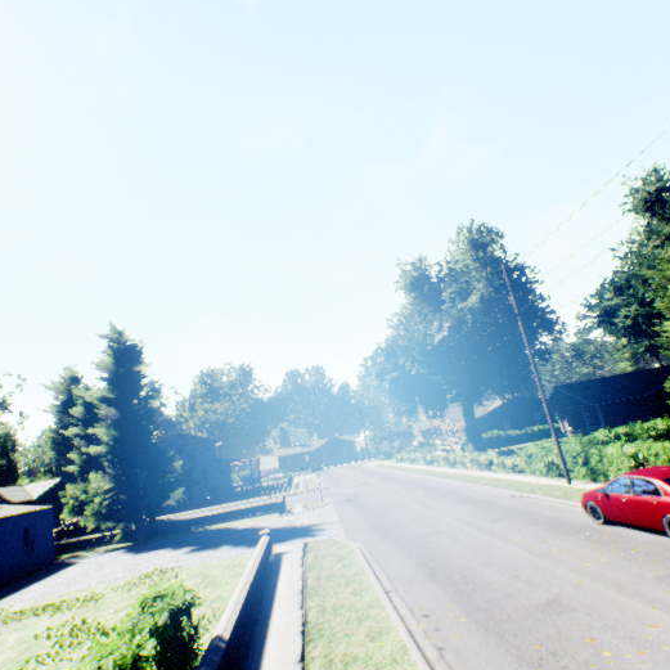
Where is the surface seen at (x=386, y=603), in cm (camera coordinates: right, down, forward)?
(121, 640, 948)

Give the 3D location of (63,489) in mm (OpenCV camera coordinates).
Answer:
(-40484, 23210, 58998)

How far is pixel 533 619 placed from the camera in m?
7.82

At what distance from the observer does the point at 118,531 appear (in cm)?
2923

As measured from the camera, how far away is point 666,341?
26.9 m

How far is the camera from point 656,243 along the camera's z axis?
4737 centimetres

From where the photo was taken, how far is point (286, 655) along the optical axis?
7.81 m

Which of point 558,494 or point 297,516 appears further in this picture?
point 297,516

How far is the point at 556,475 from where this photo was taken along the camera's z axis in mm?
24233

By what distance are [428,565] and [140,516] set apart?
2496cm

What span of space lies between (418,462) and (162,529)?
30916mm

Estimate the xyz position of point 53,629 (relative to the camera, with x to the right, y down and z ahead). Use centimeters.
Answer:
(-876, 919, 1207)

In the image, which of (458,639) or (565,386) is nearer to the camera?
(458,639)

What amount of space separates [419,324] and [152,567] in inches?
1403

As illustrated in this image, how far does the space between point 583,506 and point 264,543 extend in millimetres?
11418

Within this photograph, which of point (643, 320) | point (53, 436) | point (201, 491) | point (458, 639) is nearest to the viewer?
point (458, 639)

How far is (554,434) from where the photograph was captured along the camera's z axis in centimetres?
2094

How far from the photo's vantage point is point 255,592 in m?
11.3

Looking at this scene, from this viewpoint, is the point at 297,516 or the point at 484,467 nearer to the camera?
the point at 297,516

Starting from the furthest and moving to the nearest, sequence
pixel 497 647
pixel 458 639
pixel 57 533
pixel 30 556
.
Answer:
pixel 57 533, pixel 30 556, pixel 458 639, pixel 497 647

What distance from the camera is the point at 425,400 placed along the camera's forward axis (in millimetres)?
48329

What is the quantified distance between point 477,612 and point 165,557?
695 inches

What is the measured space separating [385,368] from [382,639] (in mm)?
38861
